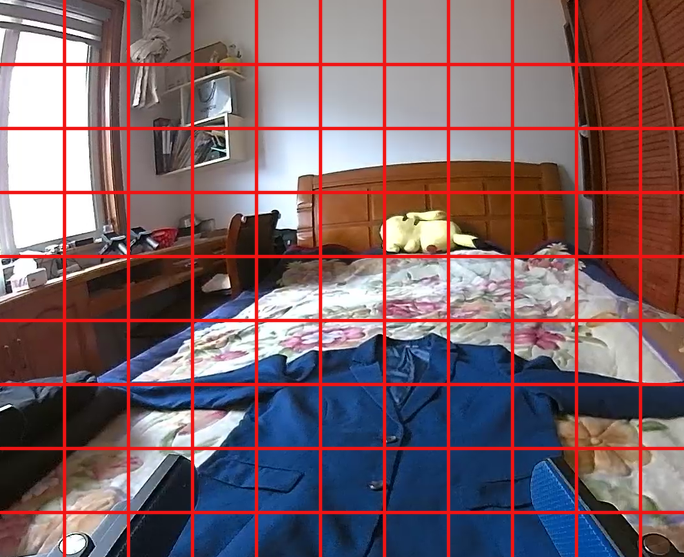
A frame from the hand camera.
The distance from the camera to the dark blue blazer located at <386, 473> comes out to 0.39 metres.
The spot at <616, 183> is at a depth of 1.35 metres.
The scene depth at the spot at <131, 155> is 1.99 metres.
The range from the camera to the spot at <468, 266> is 1.69 metres.
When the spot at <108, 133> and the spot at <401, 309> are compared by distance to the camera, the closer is the spot at <401, 309>.
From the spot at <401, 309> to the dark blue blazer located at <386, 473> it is 0.83 metres.
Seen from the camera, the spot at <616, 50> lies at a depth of 1.12 metres.
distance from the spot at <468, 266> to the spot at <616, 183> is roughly 0.74 metres
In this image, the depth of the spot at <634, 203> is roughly 1.18 metres.
